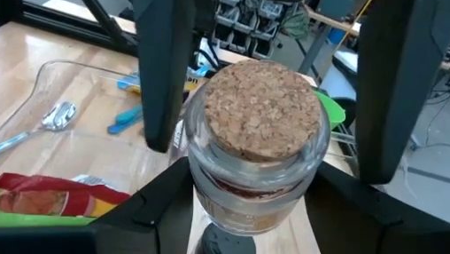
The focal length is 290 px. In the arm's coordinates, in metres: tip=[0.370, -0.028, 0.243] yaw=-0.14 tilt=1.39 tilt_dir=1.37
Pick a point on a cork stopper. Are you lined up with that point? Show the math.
Cork stopper: pixel (262, 103)
Where the gripper would land, going straight down: below the picture
Error right in the picture ≈ -0.010 m
Error up in the picture ≈ -0.018 m (as if seen from straight overhead; perspective puts the point's pixel above the landing spot)
Picture right, in the arm's axes = (cos(yaw), sin(yaw)) = (cos(-0.14), sin(-0.14)) = (0.990, -0.140)
Picture up, in the arm's axes = (-sin(yaw), cos(yaw)) = (0.140, 0.990)
Move = error right · picture right + error up · picture up = -0.010 · (0.990, -0.140) + (-0.018) · (0.140, 0.990) = (-0.012, -0.016) m
Target = tip + move = (0.370, -0.028) + (-0.012, -0.016) = (0.358, -0.044) m
Length of the move = √((-0.012)² + (-0.016)²) = 0.02000 m
Lined up (within 0.02 m)? 0.02000 ≥ 0.02, so no
